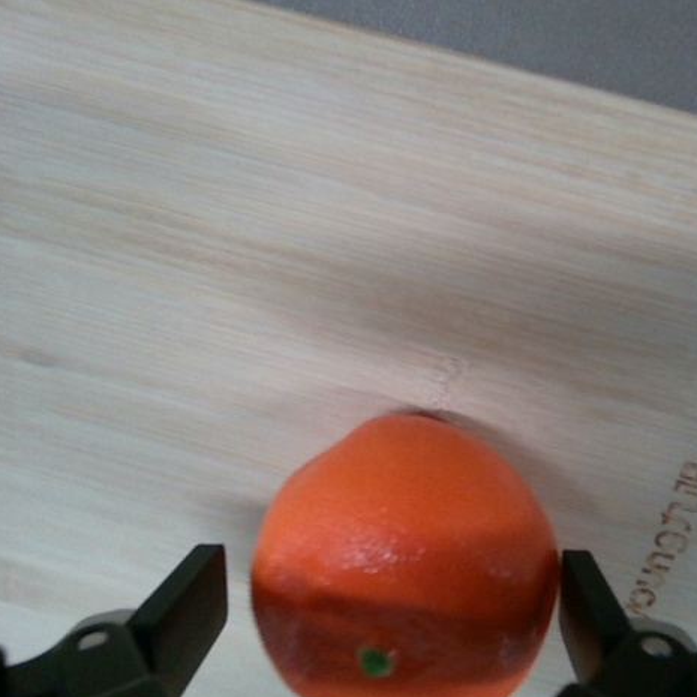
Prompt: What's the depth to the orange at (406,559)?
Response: Seen from the camera, the orange at (406,559) lies at a depth of 0.122 metres.

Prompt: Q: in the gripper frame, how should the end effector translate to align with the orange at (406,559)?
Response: The horizontal and vertical correction to target the orange at (406,559) is 0.005 metres right and 0.024 metres up.

